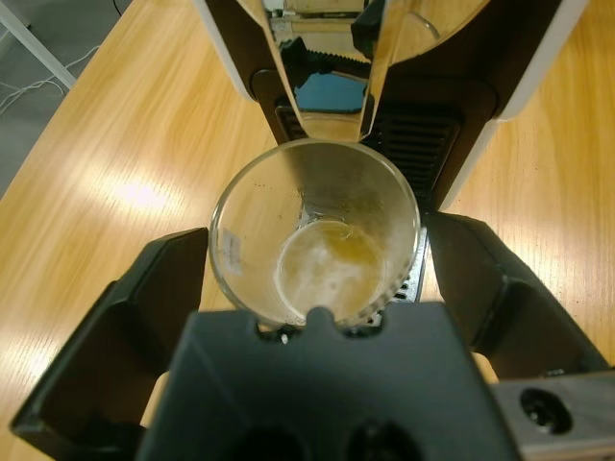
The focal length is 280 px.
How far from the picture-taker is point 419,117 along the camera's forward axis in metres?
0.10

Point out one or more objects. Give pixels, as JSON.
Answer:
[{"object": "glass", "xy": [240, 239]}]

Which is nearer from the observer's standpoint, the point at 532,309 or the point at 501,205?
the point at 532,309

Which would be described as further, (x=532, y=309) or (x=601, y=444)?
(x=532, y=309)

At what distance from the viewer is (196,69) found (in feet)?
0.97

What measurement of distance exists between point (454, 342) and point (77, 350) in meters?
0.08

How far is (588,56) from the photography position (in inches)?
8.96

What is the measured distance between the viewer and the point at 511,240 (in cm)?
19.0

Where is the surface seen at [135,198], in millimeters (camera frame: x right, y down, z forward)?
(-159, -45, 253)

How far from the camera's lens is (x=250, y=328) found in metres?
0.06

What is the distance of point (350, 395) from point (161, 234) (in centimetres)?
23.4

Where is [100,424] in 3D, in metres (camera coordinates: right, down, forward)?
(-0.049, 0.040, 0.064)

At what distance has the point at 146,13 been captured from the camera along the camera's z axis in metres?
0.34

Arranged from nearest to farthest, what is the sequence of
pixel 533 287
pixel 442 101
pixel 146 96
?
pixel 533 287 < pixel 442 101 < pixel 146 96

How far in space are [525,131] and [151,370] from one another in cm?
27.5

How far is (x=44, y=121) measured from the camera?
153.4 cm

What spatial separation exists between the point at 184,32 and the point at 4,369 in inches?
14.65

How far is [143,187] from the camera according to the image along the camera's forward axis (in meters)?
0.26
